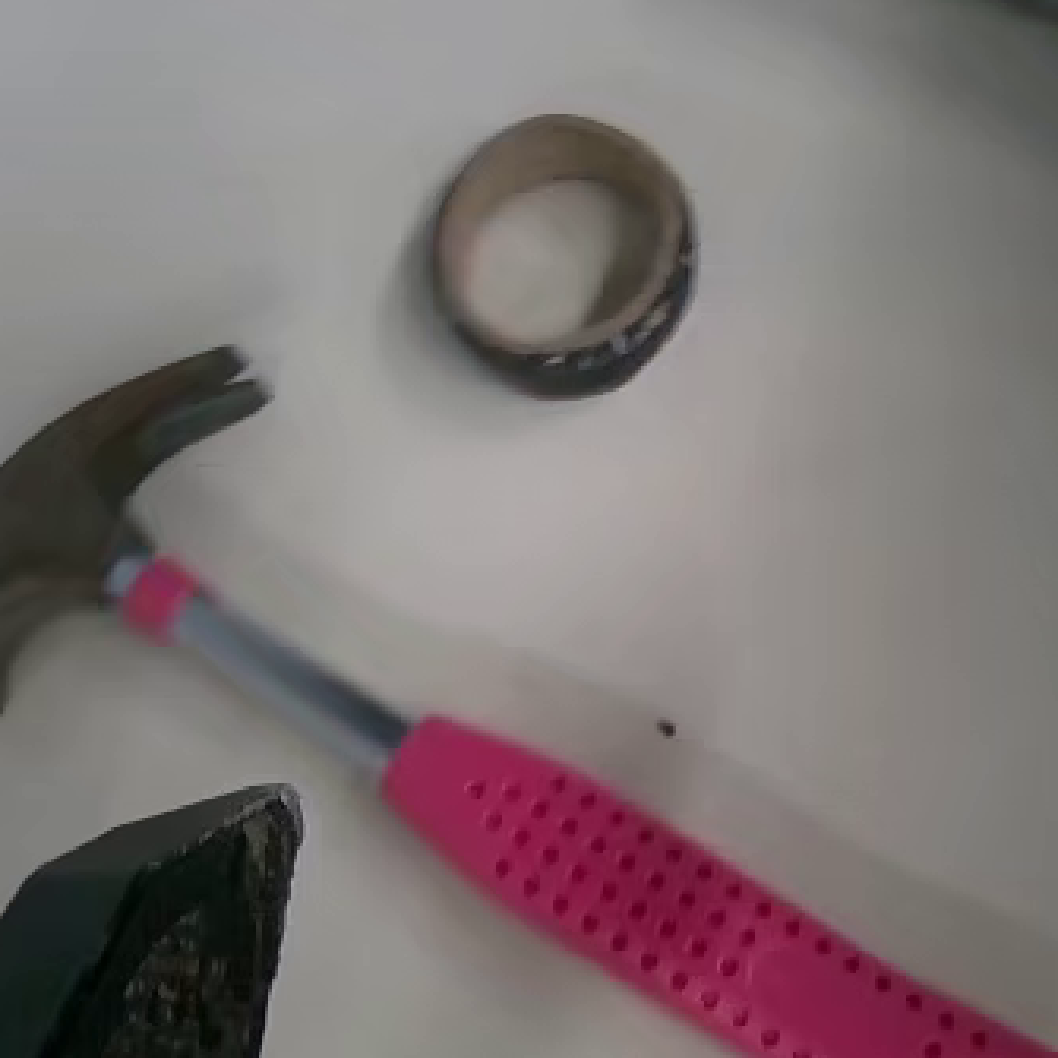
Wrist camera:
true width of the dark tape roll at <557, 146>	1.6 inches
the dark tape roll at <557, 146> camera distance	7.6 inches
